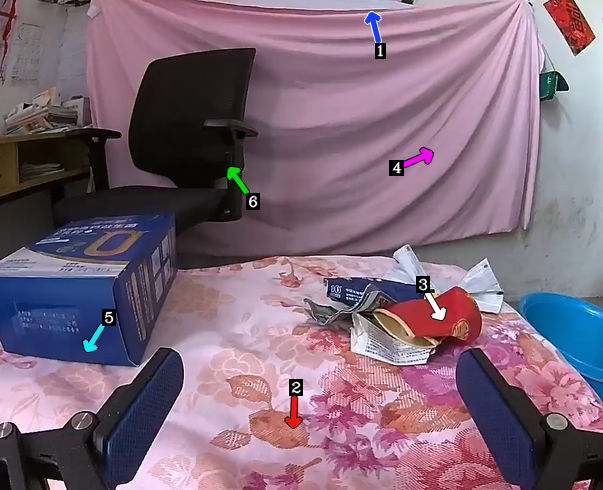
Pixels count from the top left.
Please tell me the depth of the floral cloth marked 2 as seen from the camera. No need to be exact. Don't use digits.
sixteen centimetres
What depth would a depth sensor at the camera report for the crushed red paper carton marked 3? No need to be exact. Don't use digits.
twenty-two centimetres
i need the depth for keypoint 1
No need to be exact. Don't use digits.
ninety-seven centimetres
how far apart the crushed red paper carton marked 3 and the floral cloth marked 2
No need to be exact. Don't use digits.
thirteen centimetres
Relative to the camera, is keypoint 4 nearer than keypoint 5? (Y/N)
N
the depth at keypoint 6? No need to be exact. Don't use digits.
eighty-one centimetres
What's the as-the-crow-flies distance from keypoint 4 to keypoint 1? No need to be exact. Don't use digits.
fifty-nine centimetres
